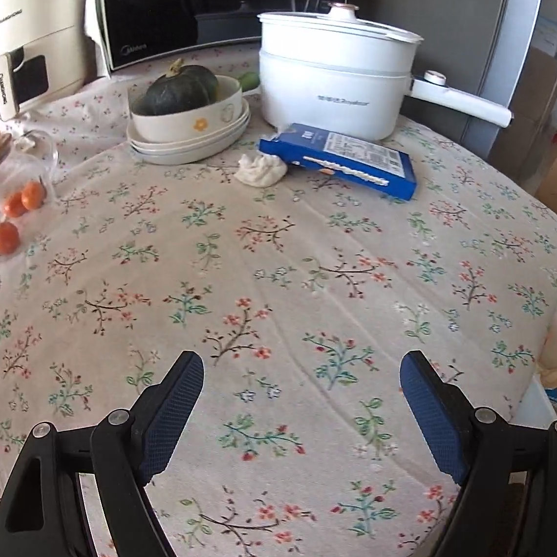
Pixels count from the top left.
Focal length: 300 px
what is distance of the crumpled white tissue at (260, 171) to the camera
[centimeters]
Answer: Close to 30.3cm.
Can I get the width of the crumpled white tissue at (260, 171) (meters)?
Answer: Around 0.052m, I'd say.
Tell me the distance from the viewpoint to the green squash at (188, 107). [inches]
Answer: Approximately 11.9in.
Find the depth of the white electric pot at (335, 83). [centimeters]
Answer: 30.9cm.
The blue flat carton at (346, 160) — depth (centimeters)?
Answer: 29.9cm.
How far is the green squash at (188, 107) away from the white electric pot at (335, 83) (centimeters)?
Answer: My estimate is 18.0cm.
